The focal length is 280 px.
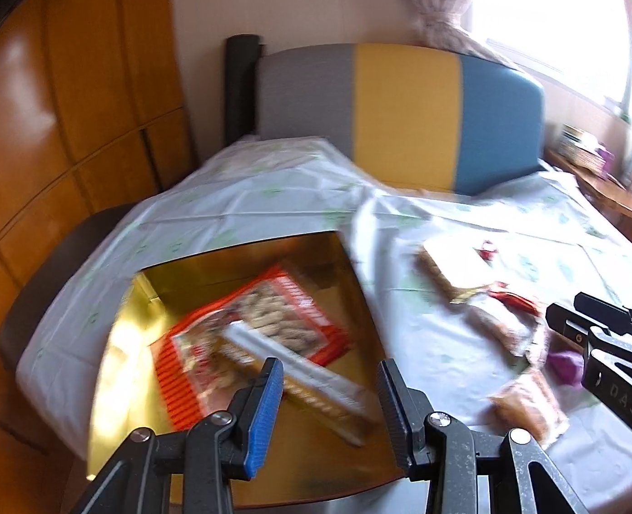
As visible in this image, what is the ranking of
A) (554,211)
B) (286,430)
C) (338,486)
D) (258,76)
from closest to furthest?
(338,486), (286,430), (554,211), (258,76)

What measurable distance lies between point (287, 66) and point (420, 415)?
111.2 centimetres

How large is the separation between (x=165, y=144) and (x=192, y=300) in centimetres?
110.8

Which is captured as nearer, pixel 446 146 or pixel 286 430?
pixel 286 430

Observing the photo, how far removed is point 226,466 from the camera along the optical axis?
56 mm

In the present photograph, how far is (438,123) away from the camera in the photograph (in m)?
0.836

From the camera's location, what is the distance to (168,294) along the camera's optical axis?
0.345 m

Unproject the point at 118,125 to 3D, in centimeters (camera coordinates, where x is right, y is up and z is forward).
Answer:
(-76.4, 53.9, 79.6)

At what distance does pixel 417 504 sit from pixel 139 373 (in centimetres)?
31.1

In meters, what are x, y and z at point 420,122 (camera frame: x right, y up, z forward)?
(0.353, 0.481, 0.851)

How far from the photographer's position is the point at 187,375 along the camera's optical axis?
0.245 meters

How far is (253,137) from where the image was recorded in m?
1.003

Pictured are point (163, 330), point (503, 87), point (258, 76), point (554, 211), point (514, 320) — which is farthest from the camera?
point (258, 76)

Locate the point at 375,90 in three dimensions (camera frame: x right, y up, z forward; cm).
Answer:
(19.8, 58.9, 83.7)

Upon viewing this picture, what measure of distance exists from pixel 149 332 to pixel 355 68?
98.1 centimetres

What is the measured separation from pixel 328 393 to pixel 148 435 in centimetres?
17.0

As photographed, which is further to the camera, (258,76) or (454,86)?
(258,76)

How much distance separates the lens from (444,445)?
0.184ft

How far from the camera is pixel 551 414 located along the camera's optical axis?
6.16 inches

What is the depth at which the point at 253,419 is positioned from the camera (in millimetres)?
72

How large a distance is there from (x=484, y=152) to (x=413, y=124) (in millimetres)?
278

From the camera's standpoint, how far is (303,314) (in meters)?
0.273

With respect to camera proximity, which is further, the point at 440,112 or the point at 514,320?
the point at 440,112
